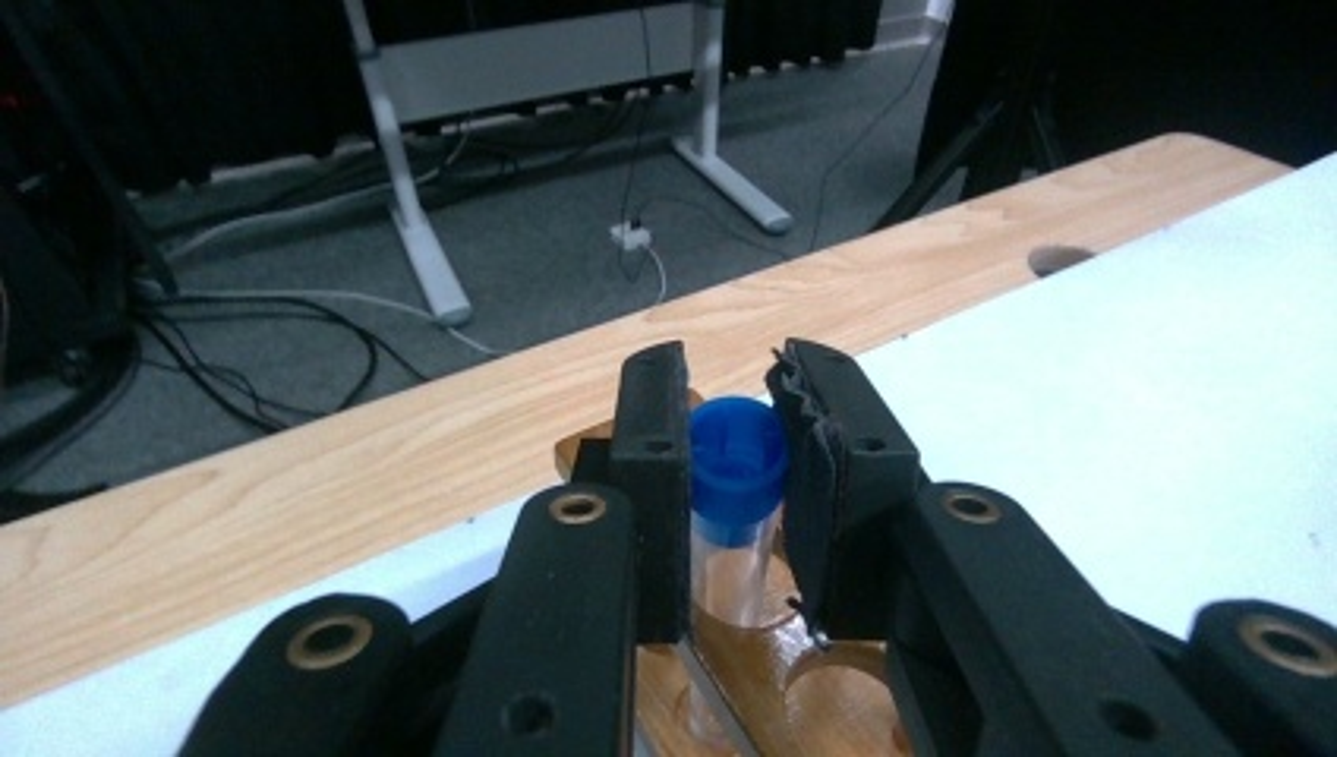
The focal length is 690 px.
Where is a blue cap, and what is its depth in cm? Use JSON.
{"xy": [739, 452], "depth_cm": 9.1}
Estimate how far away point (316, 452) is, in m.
0.28
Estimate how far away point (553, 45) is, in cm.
146.1
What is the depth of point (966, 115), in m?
1.36
